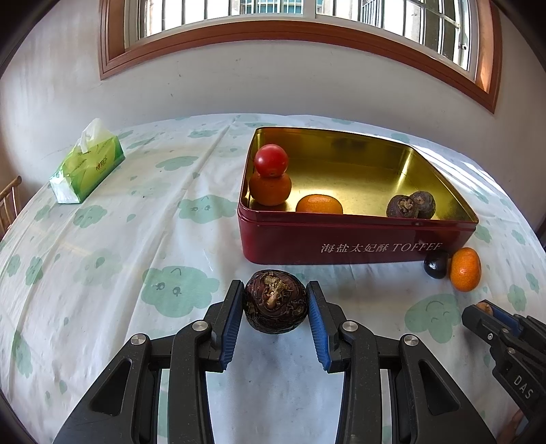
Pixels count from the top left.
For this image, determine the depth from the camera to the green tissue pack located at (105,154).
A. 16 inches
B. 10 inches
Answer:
B
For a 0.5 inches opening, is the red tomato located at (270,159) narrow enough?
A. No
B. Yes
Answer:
A
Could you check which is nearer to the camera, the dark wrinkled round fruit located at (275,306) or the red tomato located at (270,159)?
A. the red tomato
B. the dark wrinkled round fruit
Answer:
B
